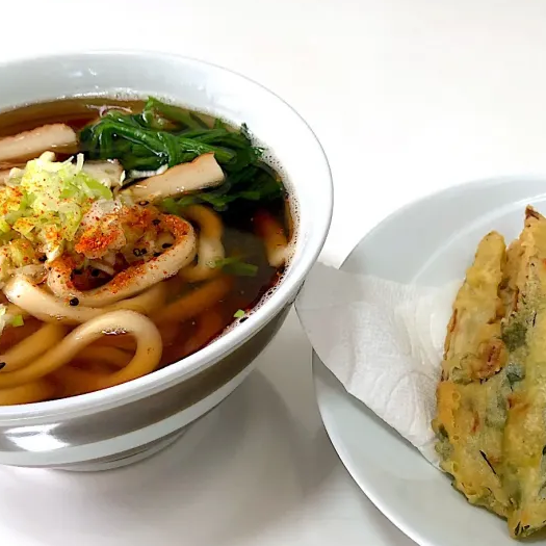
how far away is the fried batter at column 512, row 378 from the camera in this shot Approximately 40.9 cm.
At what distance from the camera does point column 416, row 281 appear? Estimated at 46.1 cm.
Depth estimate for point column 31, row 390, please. The camera is 37.4 cm from point column 31, row 390.
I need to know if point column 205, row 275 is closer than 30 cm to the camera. no
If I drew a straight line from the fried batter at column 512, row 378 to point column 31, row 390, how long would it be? I get 16.7 cm.
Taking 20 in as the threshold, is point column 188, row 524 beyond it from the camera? no
